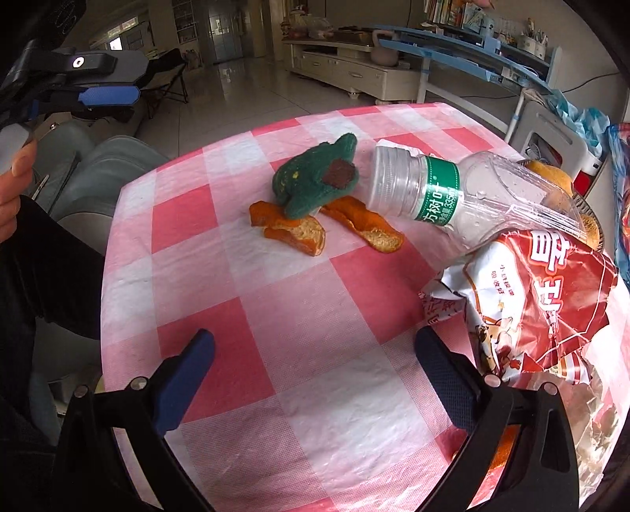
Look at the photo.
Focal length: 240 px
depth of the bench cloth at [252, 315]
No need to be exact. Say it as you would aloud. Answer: Five inches
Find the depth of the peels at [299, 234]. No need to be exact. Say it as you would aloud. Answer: Five inches
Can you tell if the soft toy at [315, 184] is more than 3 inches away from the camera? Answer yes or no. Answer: Yes
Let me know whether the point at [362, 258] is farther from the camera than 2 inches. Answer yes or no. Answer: Yes
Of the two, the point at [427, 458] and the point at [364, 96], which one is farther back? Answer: The point at [364, 96]
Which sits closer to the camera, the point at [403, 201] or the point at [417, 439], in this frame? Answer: The point at [417, 439]
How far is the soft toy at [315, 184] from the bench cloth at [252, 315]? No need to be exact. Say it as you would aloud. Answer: Three inches
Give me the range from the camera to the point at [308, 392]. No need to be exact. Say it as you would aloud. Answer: Four inches
